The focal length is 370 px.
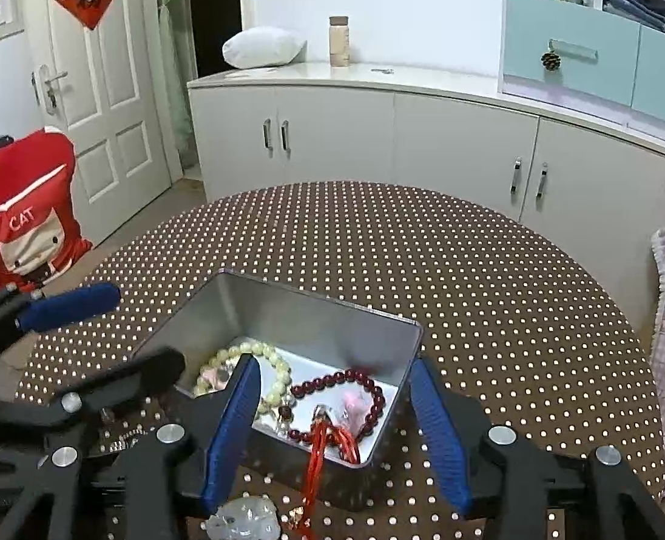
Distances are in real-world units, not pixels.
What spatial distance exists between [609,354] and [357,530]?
0.780ft

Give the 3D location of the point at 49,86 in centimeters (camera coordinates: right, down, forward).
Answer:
(-129.6, -84.1, 119.2)

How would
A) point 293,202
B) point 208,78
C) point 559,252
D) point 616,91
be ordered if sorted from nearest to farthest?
point 559,252, point 293,202, point 616,91, point 208,78

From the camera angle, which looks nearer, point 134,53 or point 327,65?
point 327,65

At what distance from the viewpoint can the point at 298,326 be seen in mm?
245

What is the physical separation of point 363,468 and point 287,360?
0.436 feet

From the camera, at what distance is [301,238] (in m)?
0.40

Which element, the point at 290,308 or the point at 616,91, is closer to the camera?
the point at 290,308

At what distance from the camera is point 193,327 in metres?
0.23

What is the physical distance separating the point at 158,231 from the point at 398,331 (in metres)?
0.34

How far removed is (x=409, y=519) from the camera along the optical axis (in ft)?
0.55

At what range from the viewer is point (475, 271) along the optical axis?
0.34 m

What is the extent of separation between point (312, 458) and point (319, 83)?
101.4 cm

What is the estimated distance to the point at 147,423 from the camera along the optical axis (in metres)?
0.22

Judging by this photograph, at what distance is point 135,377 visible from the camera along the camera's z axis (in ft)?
0.38

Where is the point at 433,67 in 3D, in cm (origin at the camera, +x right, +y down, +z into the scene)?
(36.7, -73.9, 119.1)

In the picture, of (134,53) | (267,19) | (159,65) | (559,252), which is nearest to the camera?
(559,252)

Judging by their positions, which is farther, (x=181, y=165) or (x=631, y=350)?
(x=181, y=165)

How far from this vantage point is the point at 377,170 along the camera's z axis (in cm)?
102.4

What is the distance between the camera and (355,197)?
0.47m

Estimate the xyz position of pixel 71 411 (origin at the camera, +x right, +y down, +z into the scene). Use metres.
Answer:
(-0.080, 0.044, 0.089)

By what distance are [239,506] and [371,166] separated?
968mm

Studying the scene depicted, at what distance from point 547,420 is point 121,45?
2.29m
